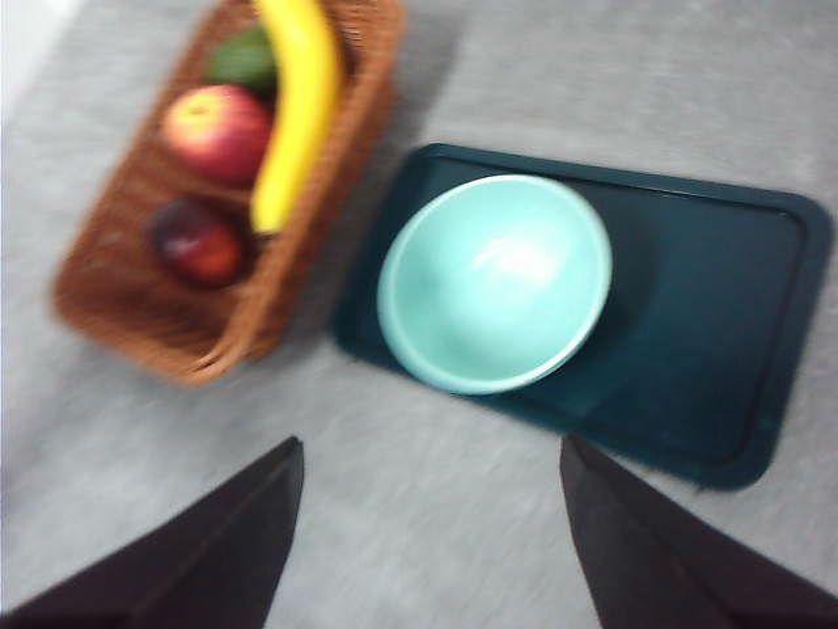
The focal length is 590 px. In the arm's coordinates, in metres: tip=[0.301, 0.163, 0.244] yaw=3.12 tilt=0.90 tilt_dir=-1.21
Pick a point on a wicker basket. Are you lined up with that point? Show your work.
Wicker basket: at (114, 294)
Where the gripper would land, going straight down: (604, 539)
Gap right in the picture ≈ -0.338 m
Gap up in the picture ≈ 0.180 m
Picture right, in the arm's axes = (cos(yaw), sin(yaw)) = (cos(3.12), sin(3.12)) = (-1.000, 0.022)
Picture up, in the arm's axes = (-sin(yaw), cos(yaw)) = (-0.022, -1.000)
Move = gap right × picture right + gap up × picture up = -0.338 × (-1.000, 0.022) + 0.180 × (-0.022, -1.000) = (0.334, -0.187) m
Target = tip + move = (0.301, 0.163) + (0.334, -0.187) = (0.635, -0.024) m
Length of the move = √(0.334² + (-0.187)²) = 0.383 m
Lined up (within 0.02 m)? 0.383 ≥ 0.02, so no
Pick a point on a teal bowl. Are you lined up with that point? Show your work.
Teal bowl: at (495, 278)
Where the gripper would land, going straight down: (604, 539)
Gap right in the picture ≈ -0.046 m
Gap up in the picture ≈ 0.152 m
Picture right, in the arm's axes = (cos(yaw), sin(yaw)) = (cos(3.12), sin(3.12)) = (-1.000, 0.022)
Picture up, in the arm's axes = (-sin(yaw), cos(yaw)) = (-0.022, -1.000)
Move = gap right × picture right + gap up × picture up = -0.046 × (-1.000, 0.022) + 0.152 × (-0.022, -1.000) = (0.043, -0.153) m
Target = tip + move = (0.301, 0.163) + (0.043, -0.153) = (0.344, 0.010) m
Length of the move = √(0.043² + (-0.153)²) = 0.159 m
Lined up (within 0.02 m)? 0.159 ≥ 0.02, so no
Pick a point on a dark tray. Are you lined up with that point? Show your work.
Dark tray: at (682, 374)
Where the gripper would land, going straight down: (604, 539)
Gap right in the picture ≈ 0.050 m
Gap up in the picture ≈ 0.080 m
Picture right, in the arm's axes = (cos(yaw), sin(yaw)) = (cos(3.12), sin(3.12)) = (-1.000, 0.022)
Picture up, in the arm's axes = (-sin(yaw), cos(yaw)) = (-0.022, -1.000)
Move = gap right × picture right + gap up × picture up = 0.050 × (-1.000, 0.022) + 0.080 × (-0.022, -1.000) = (-0.052, -0.079) m
Target = tip + move = (0.301, 0.163) + (-0.052, -0.079) = (0.249, 0.084) m
Length of the move = √((-0.052)² + (-0.079)²) = 0.095 m
Lined up (within 0.02 m)? 0.095 ≥ 0.02, so no
